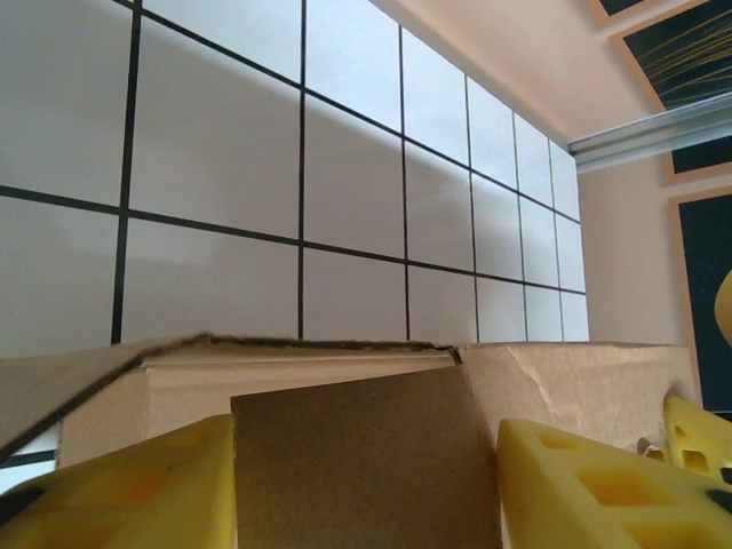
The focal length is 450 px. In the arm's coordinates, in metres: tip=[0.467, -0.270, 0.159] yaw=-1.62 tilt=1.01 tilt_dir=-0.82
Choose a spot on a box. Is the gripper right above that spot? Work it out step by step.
Box: pixel (380, 460)
Going straight down, the gripper lands at: (370, 441)
Offset right in the picture ~ -0.007 m, after correcting for the viewing angle (in raw pixels, the point is right of the landing spot)
Offset up in the picture ~ -0.001 m
Picture right, in the arm's axes = (cos(yaw), sin(yaw)) = (cos(-1.62), sin(-1.62)) = (-0.049, -0.999)
Picture up, in the arm's axes = (-sin(yaw), cos(yaw)) = (0.999, -0.049)
Move = offset right * picture right + offset up * picture up = -0.007 * (-0.049, -0.999) + (-0.001) * (0.999, -0.049) = (-0.001, 0.007) m
Goal = tip + move = (0.467, -0.270) + (-0.001, 0.007) = (0.466, -0.263) m
Length of the move = sqrt((-0.001)**2 + 0.007**2) = 0.007 m
Lined up (within 0.02 m)? 0.007 < 0.02, so yes
